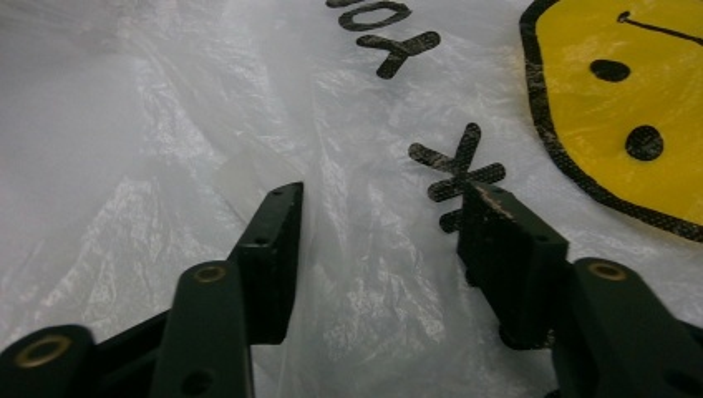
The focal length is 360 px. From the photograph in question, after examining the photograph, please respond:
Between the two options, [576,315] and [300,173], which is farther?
[300,173]

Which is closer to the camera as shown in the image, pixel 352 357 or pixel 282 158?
pixel 352 357

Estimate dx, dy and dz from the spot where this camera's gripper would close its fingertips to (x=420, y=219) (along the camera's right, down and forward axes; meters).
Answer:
(0.018, 0.001, 0.026)

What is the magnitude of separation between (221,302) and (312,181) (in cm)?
9.0

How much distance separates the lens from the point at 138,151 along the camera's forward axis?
0.18 metres

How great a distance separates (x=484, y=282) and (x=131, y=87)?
0.20 metres

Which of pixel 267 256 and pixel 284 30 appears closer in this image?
pixel 267 256

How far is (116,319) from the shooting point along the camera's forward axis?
0.404 feet

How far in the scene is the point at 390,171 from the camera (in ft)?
0.51

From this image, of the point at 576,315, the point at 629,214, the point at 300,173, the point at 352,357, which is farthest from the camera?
the point at 300,173

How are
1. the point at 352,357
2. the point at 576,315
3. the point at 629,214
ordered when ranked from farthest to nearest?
1. the point at 629,214
2. the point at 352,357
3. the point at 576,315

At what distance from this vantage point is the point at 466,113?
0.548ft

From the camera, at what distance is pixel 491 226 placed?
9.6 cm

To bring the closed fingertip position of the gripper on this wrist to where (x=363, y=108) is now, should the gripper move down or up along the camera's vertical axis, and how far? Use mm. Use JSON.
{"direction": "up", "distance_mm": 50}

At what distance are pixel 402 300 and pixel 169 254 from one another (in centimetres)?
9.5

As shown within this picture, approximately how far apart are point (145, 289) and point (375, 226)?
0.09m

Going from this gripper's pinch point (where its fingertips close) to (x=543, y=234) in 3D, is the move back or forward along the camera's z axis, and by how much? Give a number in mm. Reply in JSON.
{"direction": "back", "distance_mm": 32}

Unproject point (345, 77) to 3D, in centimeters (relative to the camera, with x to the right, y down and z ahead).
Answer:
(-0.3, -6.2, 18.2)

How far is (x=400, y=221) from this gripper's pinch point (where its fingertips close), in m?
0.03

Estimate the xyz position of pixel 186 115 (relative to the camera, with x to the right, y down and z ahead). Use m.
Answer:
(-0.083, -0.042, 0.181)

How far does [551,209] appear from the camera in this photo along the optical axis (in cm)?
13.3

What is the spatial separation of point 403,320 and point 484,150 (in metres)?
0.09

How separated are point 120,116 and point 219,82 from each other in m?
0.05

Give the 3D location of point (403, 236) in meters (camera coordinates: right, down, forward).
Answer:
(0.019, 0.014, 0.133)

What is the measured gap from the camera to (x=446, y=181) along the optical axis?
0.487 feet

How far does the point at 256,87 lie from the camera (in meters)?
0.19

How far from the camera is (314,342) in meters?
0.11
